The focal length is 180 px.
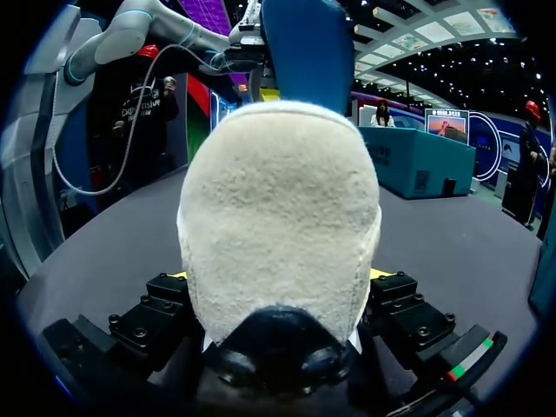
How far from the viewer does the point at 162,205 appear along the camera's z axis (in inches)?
11.31

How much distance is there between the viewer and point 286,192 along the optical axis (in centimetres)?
5.3

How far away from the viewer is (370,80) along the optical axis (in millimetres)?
5719

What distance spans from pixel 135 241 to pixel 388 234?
0.32 meters

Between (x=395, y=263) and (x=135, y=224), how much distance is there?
13.48 inches

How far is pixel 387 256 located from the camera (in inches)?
6.31

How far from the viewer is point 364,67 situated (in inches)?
210.72

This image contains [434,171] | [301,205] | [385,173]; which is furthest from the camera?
[385,173]

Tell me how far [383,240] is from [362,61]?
7854 mm

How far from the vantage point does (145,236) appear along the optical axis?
0.19m

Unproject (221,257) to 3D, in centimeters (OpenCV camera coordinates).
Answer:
(-1.9, 1.8, 5.4)

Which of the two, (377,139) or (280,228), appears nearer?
(280,228)

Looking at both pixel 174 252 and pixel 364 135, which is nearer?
pixel 174 252

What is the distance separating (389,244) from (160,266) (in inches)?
9.65

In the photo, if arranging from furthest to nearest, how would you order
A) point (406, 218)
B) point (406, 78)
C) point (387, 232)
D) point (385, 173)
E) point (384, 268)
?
point (406, 78) > point (385, 173) > point (406, 218) > point (387, 232) > point (384, 268)

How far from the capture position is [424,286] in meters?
0.11

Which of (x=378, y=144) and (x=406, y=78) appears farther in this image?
(x=406, y=78)

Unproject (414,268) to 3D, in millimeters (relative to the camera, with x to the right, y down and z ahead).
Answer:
(130, 67, 137)

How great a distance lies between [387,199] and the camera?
12.28 inches

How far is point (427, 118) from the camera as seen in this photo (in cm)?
523.2

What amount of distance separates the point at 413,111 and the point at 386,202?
852.0 centimetres

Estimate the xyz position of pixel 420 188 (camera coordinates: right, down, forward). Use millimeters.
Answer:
(283, -22, 300)

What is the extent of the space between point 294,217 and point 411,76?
336.33 inches
